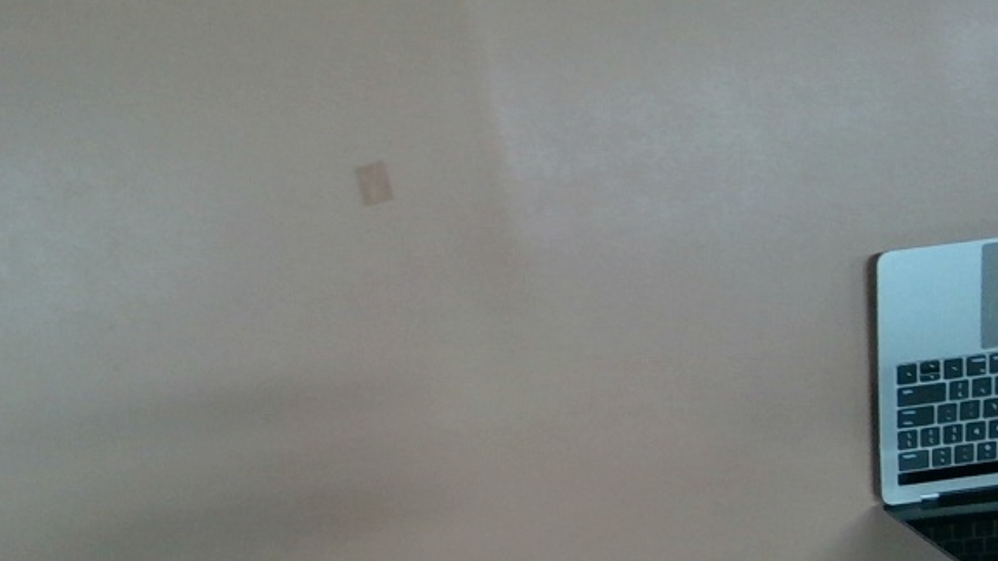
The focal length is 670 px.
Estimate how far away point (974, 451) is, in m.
0.549
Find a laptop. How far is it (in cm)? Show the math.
Location: (955, 303)
Edges: (954, 243), (954, 556)
Size in pixels = 556 - 243 = 313 px
True size ~ 24.0 cm
Depth = focal length * true size / size in pixels = 670 * 24.0 / 313 = 51.4 cm
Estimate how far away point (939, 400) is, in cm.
54.1
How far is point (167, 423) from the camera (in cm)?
53.5
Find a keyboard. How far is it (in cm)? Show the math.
Location: (962, 407)
Edges: (962, 358), (970, 475)
Size in pixels = sqrt((970 - 962)**2 + (475 - 358)**2) = 117 px
True size ~ 10.0 cm
Depth = focal length * true size / size in pixels = 670 * 10.0 / 117 = 57.3 cm
